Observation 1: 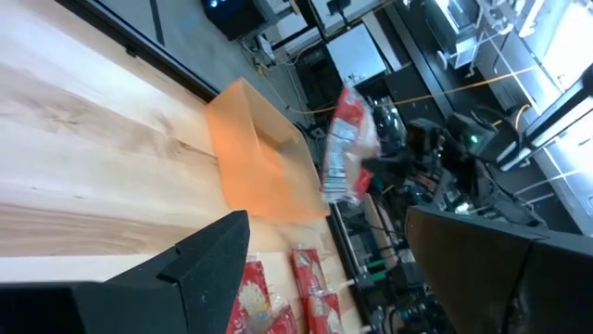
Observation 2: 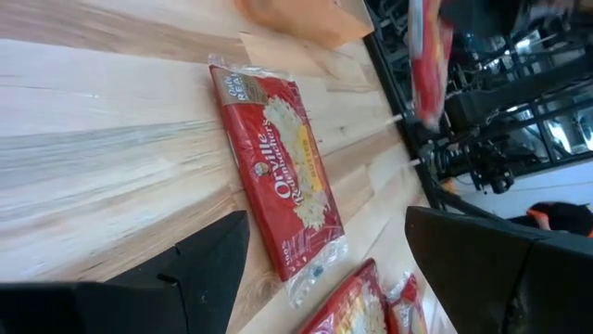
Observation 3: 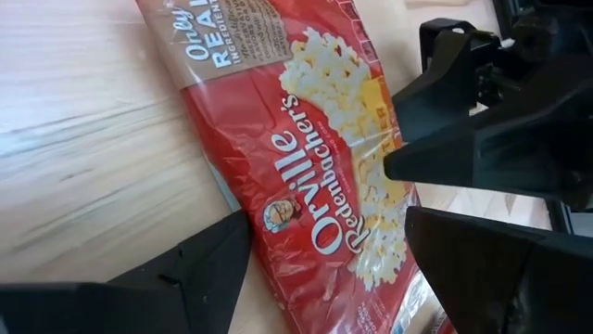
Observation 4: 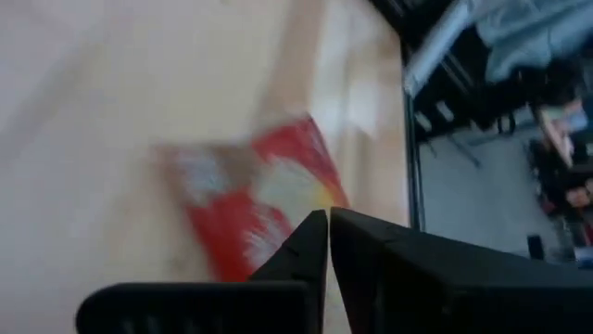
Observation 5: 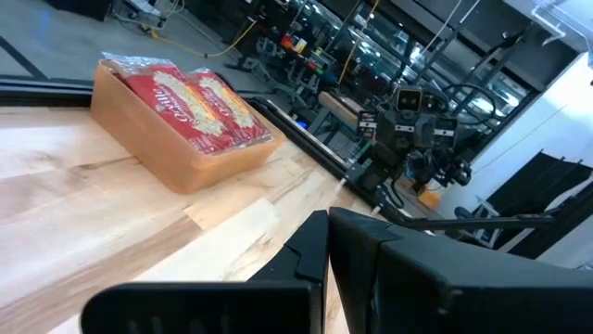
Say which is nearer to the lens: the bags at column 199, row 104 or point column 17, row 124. Point column 17, row 124.
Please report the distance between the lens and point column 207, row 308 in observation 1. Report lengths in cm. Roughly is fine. 7 centimetres.
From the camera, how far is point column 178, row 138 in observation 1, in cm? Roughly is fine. 35 centimetres.
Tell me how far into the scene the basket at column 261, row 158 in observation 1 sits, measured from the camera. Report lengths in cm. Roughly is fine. 38 centimetres.
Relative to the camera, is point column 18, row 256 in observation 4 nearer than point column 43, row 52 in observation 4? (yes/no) Yes.
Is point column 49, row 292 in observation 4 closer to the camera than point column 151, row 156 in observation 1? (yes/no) Yes.
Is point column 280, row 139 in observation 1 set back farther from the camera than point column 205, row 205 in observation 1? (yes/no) Yes.
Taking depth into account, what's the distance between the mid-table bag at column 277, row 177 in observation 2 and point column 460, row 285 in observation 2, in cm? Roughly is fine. 18 centimetres.
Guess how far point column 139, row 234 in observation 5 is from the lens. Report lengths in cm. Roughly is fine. 29 centimetres.
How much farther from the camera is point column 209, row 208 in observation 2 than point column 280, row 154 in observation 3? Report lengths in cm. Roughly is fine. 9 centimetres.
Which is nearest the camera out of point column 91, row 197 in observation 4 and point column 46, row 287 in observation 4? Point column 46, row 287 in observation 4.
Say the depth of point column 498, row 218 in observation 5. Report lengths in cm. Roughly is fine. 68 centimetres.
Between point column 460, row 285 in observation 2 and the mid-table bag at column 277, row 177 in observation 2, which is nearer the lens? Point column 460, row 285 in observation 2.
